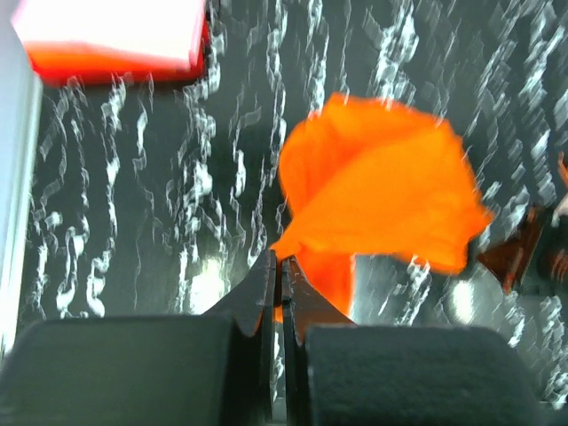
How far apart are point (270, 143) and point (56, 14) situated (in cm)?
30.3

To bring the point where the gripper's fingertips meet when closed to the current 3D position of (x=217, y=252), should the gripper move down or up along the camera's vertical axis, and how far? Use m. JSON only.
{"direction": "down", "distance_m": 0.029}

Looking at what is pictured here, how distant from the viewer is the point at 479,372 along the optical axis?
3.1 centimetres

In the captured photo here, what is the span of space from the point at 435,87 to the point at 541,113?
0.16 m

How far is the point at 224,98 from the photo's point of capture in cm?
48.4

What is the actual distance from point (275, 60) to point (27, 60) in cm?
35.3

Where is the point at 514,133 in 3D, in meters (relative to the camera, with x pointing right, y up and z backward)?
(0.325, 0.118, -0.486)

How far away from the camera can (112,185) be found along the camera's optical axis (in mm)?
470

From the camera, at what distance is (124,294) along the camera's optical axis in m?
0.46

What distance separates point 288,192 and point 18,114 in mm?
394

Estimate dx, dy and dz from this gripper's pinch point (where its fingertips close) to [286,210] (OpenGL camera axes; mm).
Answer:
(3, 27, -322)

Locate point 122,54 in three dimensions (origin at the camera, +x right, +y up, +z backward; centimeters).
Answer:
(-20.9, 20.7, -43.9)

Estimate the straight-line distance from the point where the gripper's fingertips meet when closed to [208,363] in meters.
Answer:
0.12

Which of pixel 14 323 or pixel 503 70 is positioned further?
pixel 503 70

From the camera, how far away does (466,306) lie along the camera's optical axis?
0.46 meters

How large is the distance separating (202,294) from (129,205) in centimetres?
15.7

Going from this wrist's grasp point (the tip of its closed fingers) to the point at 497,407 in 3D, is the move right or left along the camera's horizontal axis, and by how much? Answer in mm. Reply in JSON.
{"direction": "right", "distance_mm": 20}

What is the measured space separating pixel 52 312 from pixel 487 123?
25.61 inches

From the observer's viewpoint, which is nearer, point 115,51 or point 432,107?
point 115,51

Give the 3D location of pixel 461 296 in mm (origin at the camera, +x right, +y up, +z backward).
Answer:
(238, -109, -464)

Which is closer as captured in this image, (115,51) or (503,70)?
(115,51)

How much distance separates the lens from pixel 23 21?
1.367 ft

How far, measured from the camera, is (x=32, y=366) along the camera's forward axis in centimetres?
3.1

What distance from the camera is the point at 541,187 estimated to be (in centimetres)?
47.9

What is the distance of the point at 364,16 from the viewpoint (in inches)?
19.68
